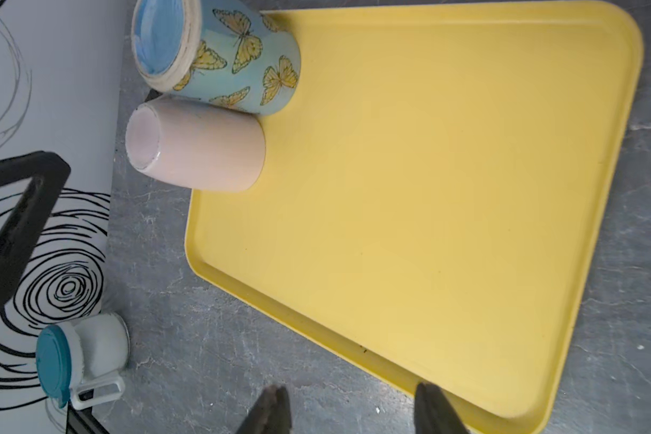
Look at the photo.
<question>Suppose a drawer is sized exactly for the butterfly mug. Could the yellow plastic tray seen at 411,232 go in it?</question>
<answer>No</answer>
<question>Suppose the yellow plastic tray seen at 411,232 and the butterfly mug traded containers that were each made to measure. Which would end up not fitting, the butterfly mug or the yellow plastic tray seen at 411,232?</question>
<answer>The yellow plastic tray</answer>
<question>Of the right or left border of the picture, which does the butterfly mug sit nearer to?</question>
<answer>Left</answer>
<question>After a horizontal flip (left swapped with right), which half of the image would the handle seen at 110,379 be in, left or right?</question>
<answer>Right</answer>
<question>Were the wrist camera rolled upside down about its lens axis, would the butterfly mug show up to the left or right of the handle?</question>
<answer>Left</answer>
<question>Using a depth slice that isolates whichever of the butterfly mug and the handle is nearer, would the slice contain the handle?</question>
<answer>No</answer>
